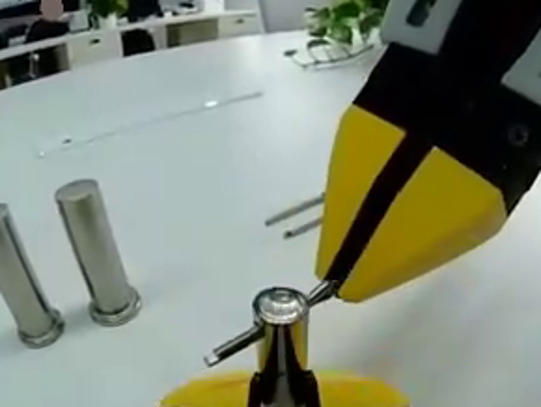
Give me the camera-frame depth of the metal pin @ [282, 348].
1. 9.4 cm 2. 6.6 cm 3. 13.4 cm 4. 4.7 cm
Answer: 1
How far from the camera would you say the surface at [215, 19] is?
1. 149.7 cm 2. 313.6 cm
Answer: 2
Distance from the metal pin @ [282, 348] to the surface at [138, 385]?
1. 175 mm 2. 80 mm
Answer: 2
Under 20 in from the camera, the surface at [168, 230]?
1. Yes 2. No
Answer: 1
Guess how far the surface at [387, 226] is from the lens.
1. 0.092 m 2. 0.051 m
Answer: 1
